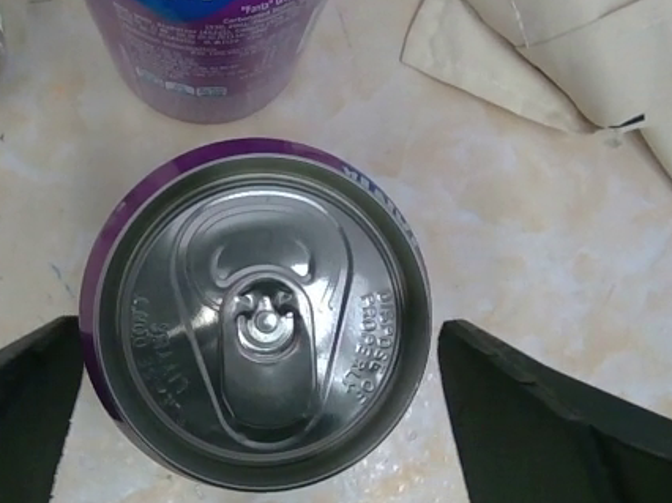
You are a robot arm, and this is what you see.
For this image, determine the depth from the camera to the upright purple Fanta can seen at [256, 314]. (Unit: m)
0.107

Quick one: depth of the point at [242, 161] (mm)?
108

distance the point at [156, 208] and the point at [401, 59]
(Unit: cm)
14.3

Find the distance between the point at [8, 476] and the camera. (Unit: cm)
10.5

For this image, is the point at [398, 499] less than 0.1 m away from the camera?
No.

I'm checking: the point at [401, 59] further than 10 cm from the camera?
Yes.

